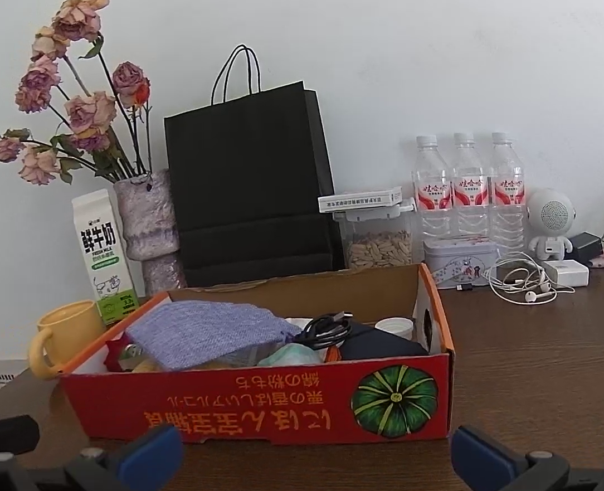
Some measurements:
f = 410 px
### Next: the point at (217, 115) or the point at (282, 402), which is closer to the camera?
The point at (282, 402)

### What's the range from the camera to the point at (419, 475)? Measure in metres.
0.228 m

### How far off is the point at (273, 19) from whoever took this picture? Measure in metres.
0.676 m

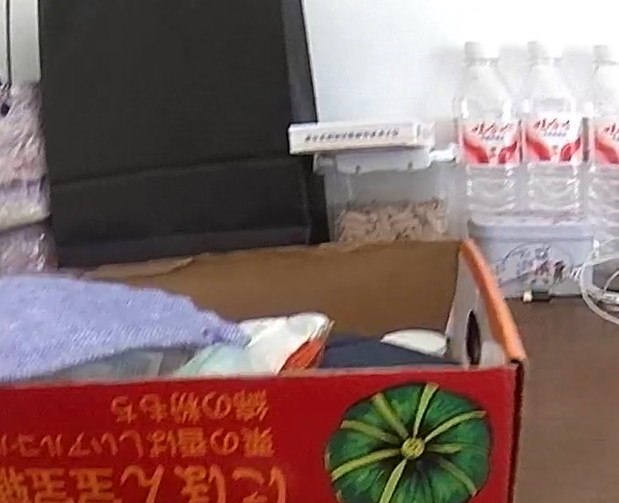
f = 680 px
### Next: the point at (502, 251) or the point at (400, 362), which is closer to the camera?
The point at (400, 362)

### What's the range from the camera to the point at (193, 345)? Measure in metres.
0.310 m

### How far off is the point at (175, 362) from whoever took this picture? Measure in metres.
0.302 m

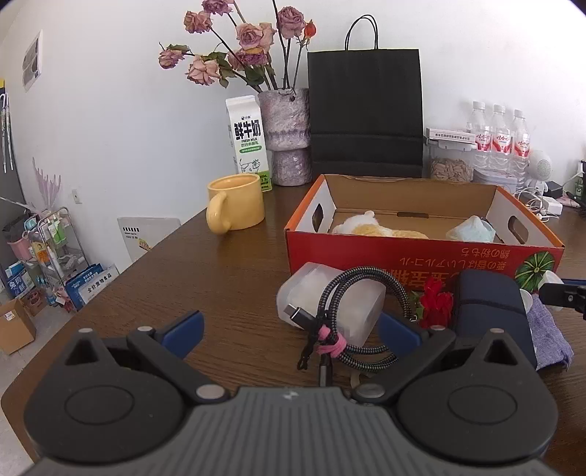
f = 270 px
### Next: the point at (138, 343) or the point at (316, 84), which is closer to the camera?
The point at (138, 343)

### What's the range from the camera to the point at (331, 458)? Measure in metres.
0.038 m

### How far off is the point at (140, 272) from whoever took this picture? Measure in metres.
0.371 m

